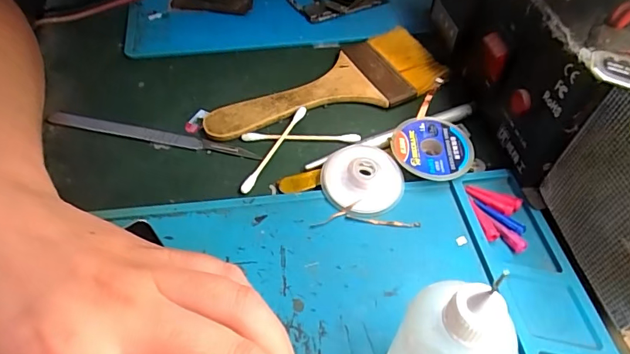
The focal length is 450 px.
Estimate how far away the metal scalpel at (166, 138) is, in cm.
27.3
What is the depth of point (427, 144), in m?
0.255
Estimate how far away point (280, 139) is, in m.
0.265
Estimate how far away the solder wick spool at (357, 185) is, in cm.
24.6
